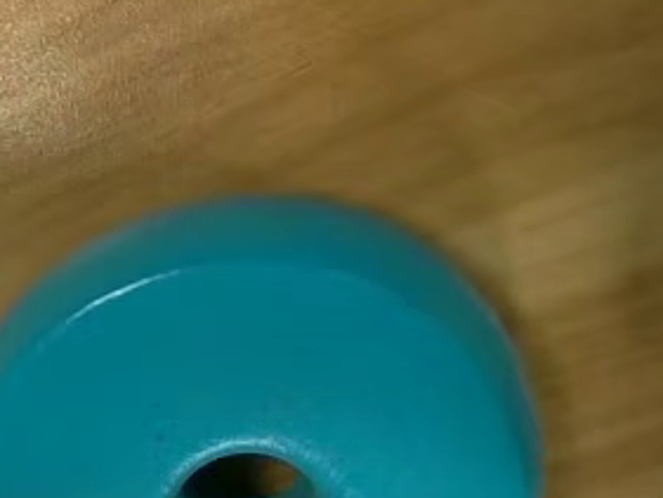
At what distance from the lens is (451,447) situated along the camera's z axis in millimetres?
91

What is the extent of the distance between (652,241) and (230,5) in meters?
0.054

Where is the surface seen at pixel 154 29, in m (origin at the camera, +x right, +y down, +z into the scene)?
(-0.019, -0.024, 0.096)

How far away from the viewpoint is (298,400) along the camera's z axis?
0.089 m

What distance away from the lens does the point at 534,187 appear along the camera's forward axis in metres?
0.106

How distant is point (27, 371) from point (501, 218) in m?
0.054

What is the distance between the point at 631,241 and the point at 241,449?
1.98 inches

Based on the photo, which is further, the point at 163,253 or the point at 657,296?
the point at 657,296

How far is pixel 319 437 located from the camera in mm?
90

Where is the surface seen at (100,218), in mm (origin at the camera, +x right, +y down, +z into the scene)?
(-26, -3, 102)

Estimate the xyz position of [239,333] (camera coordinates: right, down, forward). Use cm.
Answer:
(-0.9, 0.8, 8.7)

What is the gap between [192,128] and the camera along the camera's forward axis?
10.0cm

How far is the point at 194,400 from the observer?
8.8 cm

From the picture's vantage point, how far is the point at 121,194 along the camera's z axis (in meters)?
0.101

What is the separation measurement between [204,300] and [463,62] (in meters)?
0.039

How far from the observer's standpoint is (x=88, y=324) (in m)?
0.085

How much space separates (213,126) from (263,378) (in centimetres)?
2.9

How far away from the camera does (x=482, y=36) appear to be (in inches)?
3.94

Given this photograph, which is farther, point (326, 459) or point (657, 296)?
point (657, 296)

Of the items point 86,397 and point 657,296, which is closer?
point 86,397
